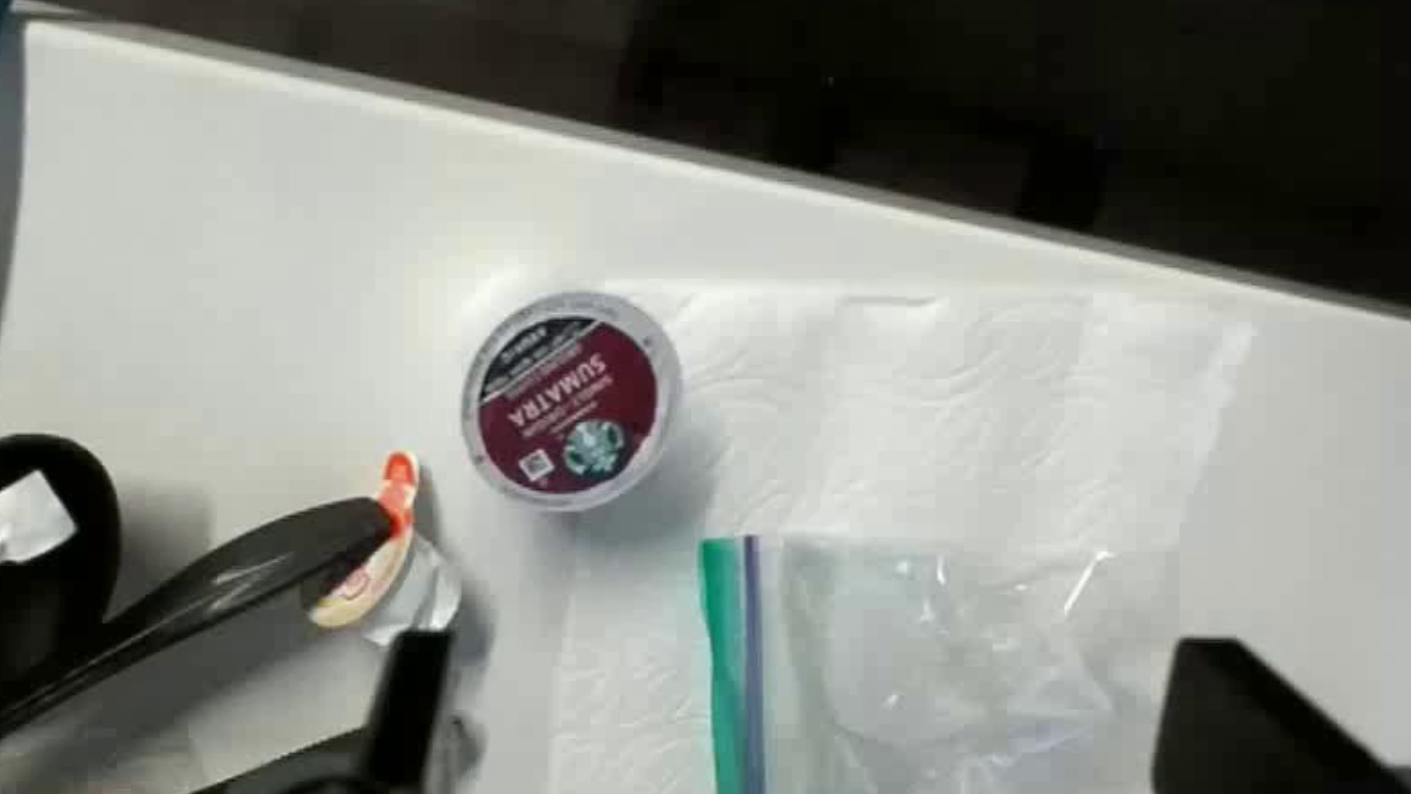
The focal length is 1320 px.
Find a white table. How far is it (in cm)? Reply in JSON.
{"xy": [207, 234], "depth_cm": 29.5}
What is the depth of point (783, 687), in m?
0.384
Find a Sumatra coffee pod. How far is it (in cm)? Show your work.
Position in the image: (568, 403)
Endpoints: (530, 504), (606, 295)
Size in the image = √((606 - 530)² + (504 - 295)²) = 222 px
Actual size ≈ 5.0 cm
Depth = focal length · actual size / size in the image = 1320 · 5.0 / 222 = 29.7 cm
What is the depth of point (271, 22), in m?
1.055
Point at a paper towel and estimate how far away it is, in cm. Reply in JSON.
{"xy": [639, 753], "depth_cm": 38.7}
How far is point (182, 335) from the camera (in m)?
0.304
